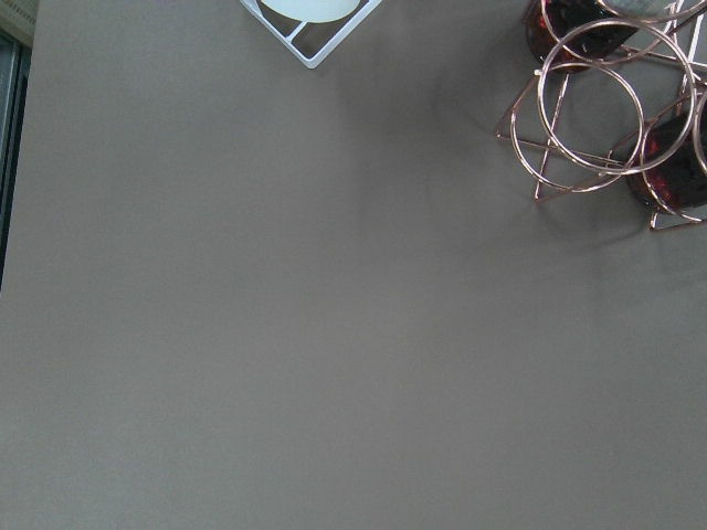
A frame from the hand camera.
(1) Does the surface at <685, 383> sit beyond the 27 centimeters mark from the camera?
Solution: yes
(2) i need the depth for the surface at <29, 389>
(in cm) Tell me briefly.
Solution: Maybe 42.1 centimeters.
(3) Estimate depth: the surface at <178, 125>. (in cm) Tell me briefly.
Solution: It's about 42.0 centimeters away.
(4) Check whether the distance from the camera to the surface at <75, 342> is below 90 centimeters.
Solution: yes
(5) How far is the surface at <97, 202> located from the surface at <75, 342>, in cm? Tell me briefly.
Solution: 11.6 centimeters or so.
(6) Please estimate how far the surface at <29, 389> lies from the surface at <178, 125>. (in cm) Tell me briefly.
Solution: Roughly 24.9 centimeters in a straight line.
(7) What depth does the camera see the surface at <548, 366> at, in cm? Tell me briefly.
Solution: Maybe 39.5 centimeters.
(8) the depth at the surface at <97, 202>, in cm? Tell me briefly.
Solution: Its depth is about 42.2 centimeters.
